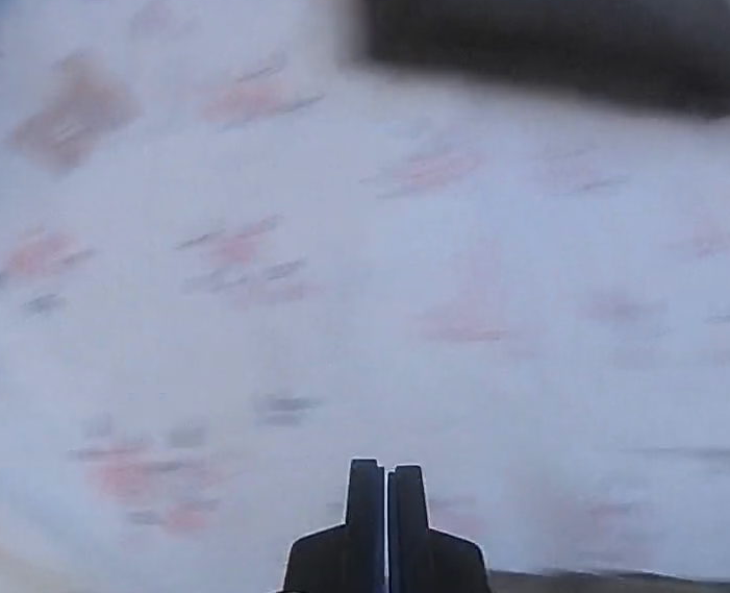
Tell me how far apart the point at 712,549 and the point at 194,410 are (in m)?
0.23

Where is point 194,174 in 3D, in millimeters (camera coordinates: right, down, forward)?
(-80, -58, 290)

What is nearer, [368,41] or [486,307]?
[486,307]

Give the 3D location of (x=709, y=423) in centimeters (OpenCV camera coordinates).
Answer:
(16.5, 6.0, 27.2)

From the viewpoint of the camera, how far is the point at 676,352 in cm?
28.9

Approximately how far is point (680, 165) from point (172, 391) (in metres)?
0.32

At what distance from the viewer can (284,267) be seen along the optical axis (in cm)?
27.6

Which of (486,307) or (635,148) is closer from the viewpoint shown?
(486,307)

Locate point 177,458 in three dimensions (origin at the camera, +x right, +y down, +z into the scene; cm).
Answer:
(-7.0, 5.9, 22.5)

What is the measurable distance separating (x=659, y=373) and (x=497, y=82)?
19.2cm

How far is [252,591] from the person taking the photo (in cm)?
20.3

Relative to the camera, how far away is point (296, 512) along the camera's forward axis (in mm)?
222

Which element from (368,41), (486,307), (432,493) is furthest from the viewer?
(368,41)

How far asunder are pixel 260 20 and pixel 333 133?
9.2 cm

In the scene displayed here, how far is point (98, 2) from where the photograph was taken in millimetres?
316

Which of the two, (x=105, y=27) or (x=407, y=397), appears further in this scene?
(x=105, y=27)

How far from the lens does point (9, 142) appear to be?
26.4 centimetres

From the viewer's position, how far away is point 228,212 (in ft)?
0.93

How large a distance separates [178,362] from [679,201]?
11.38 inches

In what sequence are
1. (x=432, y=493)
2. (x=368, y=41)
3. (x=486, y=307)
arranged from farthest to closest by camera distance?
(x=368, y=41)
(x=486, y=307)
(x=432, y=493)

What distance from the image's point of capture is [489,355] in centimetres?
27.0

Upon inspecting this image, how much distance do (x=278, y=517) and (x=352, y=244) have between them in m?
0.13

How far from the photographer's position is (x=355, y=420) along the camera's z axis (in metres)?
0.24
